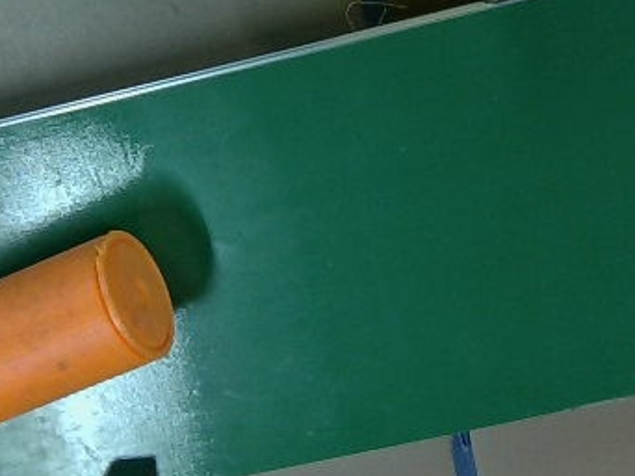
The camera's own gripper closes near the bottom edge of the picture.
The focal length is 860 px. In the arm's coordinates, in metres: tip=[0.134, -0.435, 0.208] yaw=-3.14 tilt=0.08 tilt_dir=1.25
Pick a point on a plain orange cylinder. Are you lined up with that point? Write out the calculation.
Plain orange cylinder: pixel (71, 322)
Spot straight below the gripper: (397, 247)
Error right in the picture ≈ -0.105 m
Error up in the picture ≈ -0.014 m
Picture right, in the arm's axes = (cos(yaw), sin(yaw)) = (cos(-3.14), sin(-3.14)) = (-1.000, -0.002)
Picture up, in the arm's axes = (-sin(yaw), cos(yaw)) = (0.002, -1.000)
Move = error right × picture right + error up × picture up = -0.105 × (-1.000, -0.002) + (-0.014) × (0.002, -1.000) = (0.105, 0.014) m
New position = tip + move = (0.134, -0.435) + (0.105, 0.014) = (0.239, -0.421) m
Length of the move = √(0.105² + 0.014²) = 0.106 m
Lined up (within 0.02 m)? 0.106 ≥ 0.02, so no
